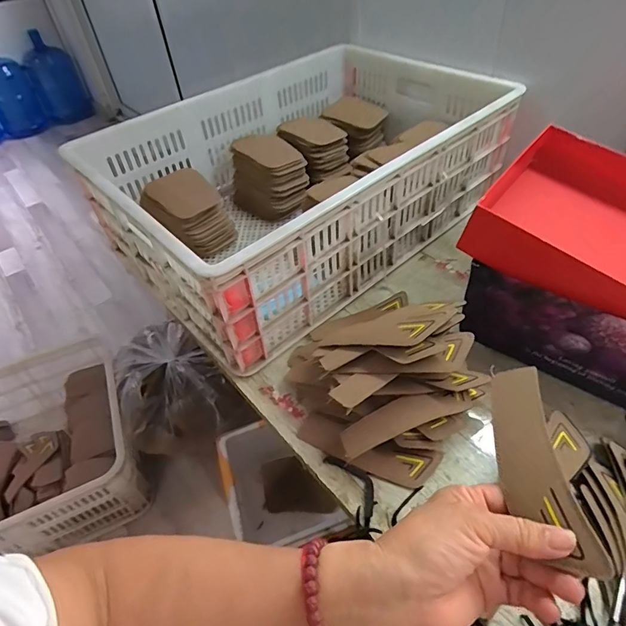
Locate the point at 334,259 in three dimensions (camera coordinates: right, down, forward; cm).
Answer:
(2.9, -7.1, 57.8)

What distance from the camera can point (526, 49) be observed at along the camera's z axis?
2.292ft

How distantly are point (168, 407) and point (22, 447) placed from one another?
17.30 inches

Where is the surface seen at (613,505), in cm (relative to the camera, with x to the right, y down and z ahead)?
(28.4, 18.1, 40.9)

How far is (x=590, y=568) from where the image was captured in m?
0.247

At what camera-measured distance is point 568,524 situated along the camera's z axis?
10.33 inches

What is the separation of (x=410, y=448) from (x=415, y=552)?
21.7 cm

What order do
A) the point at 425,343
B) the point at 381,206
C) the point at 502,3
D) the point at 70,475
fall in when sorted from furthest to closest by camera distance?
1. the point at 70,475
2. the point at 502,3
3. the point at 381,206
4. the point at 425,343

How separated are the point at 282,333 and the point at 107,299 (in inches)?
52.67

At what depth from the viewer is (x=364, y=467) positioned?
1.525ft

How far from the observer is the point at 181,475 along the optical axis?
103.8 cm

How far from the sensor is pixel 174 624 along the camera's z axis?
26.5cm

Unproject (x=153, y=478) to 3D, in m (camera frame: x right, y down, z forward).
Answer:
(-0.373, 0.387, 1.017)

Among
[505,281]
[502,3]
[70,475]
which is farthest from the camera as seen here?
[70,475]

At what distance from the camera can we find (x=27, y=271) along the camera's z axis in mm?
1927

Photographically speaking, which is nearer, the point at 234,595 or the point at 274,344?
the point at 234,595

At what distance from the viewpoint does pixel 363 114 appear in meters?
0.907

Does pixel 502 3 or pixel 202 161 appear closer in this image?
pixel 502 3

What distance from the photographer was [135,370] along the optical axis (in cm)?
97.4

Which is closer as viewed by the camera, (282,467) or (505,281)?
(505,281)

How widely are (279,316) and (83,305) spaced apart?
136.2cm

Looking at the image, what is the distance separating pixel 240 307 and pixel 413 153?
0.994 ft

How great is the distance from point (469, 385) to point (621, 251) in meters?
0.410
